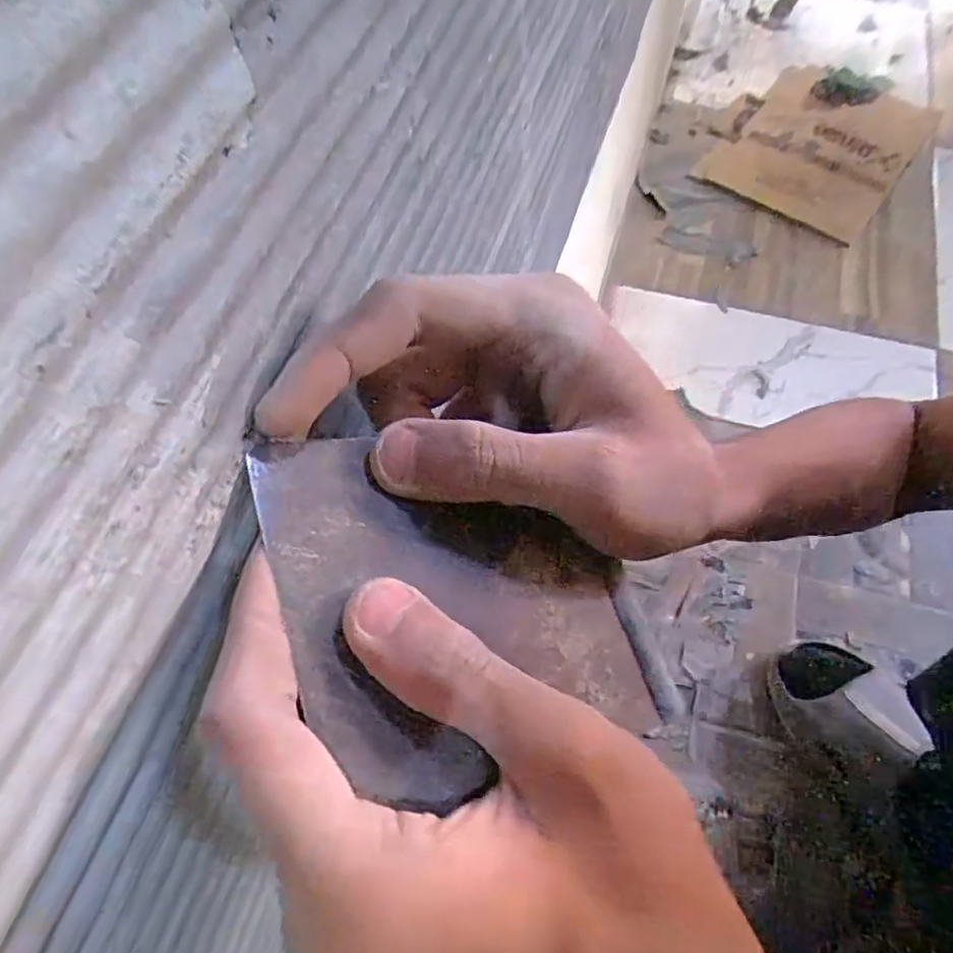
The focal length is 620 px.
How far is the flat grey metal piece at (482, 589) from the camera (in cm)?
16.5
